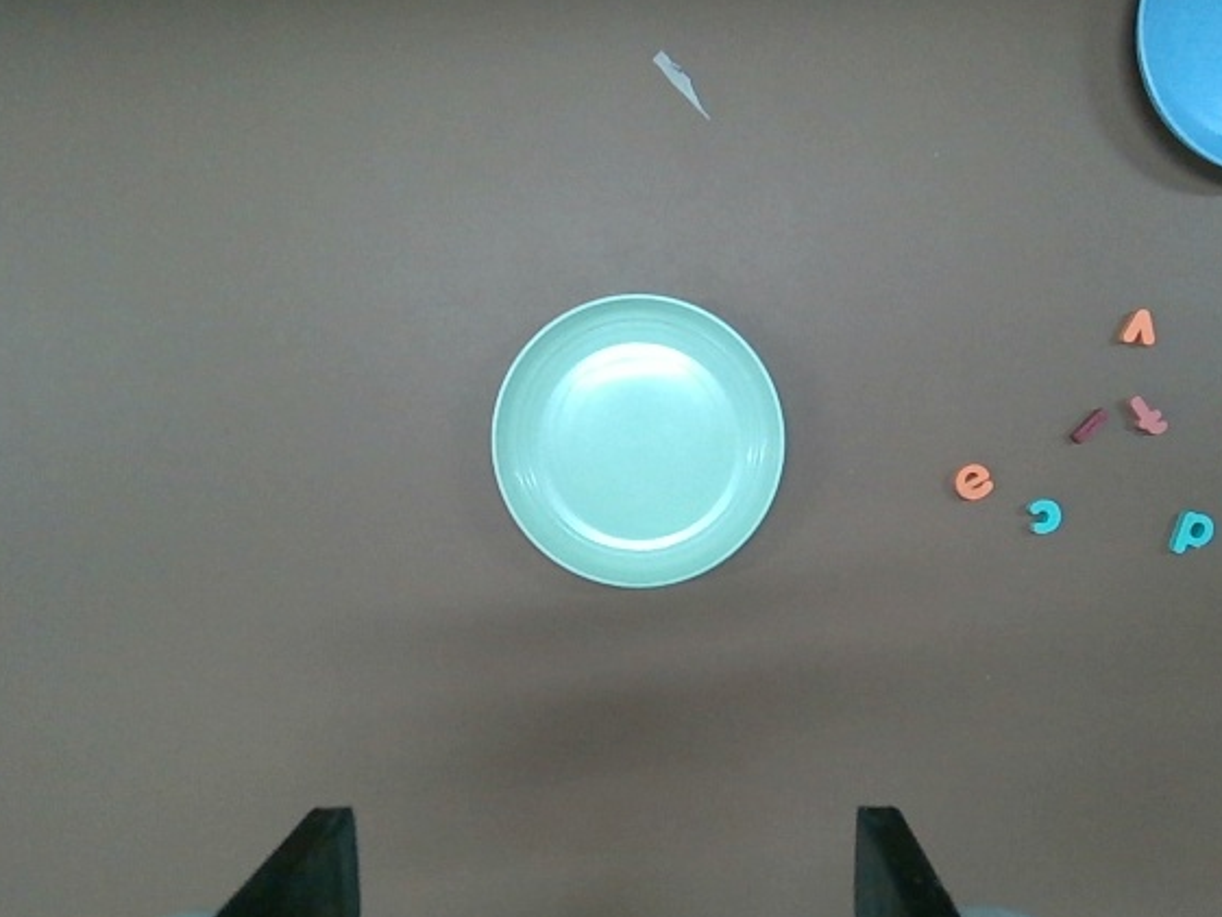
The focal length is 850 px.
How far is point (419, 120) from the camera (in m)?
0.564
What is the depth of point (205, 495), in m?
0.590
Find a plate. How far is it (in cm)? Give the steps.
Location: (639, 432)
Edge pixels: (638, 295), (638, 587)
Size in pixels = 587 - 295 = 292 px
Real size ≈ 19.8 cm
Distance from the camera = focal length × real size / size in pixels = 850 × 19.8 / 292 = 57.6 cm
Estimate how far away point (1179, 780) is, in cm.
64.0
